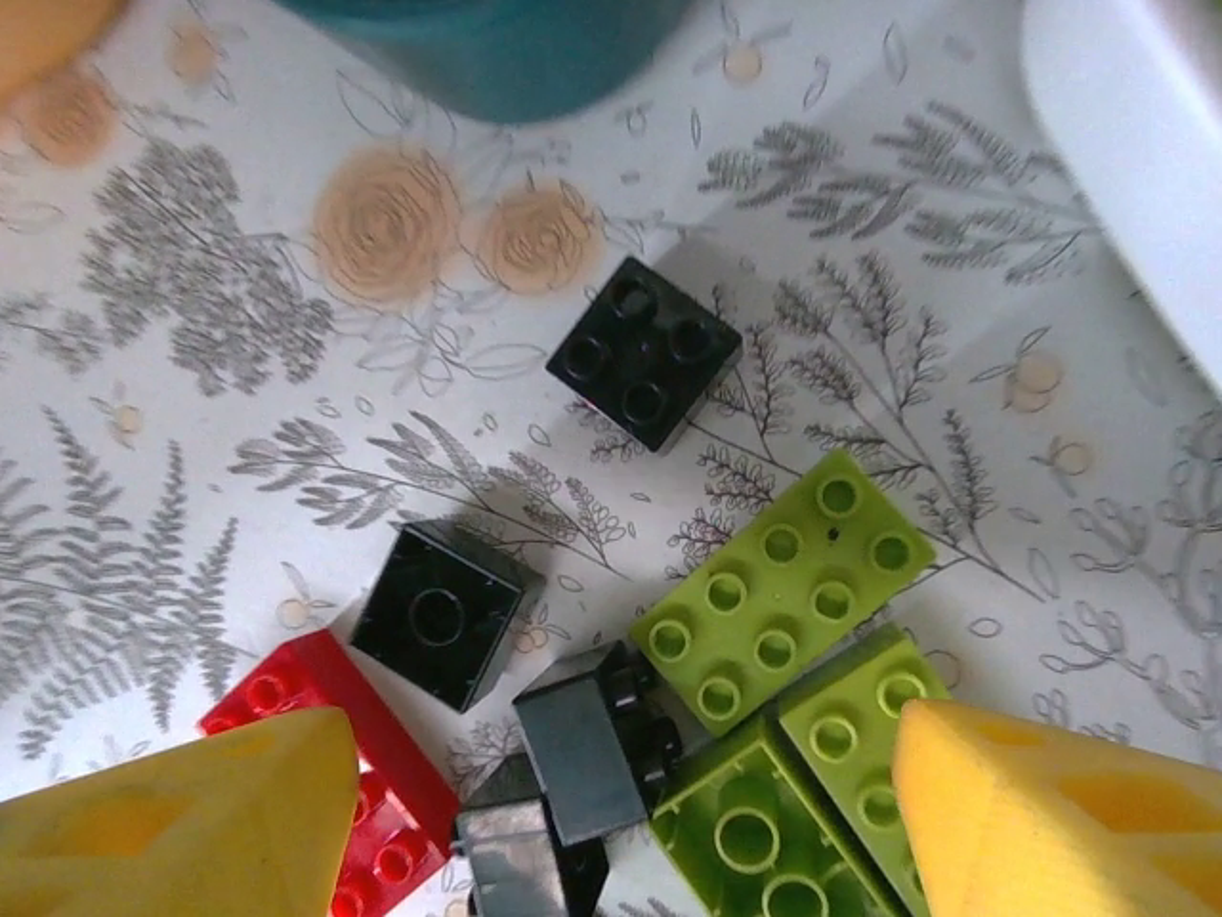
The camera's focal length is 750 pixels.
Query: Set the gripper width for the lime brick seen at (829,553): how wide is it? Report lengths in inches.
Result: 1.2
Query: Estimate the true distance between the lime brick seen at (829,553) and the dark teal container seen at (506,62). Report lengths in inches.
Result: 4.7
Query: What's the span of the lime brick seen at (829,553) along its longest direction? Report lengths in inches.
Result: 2.4
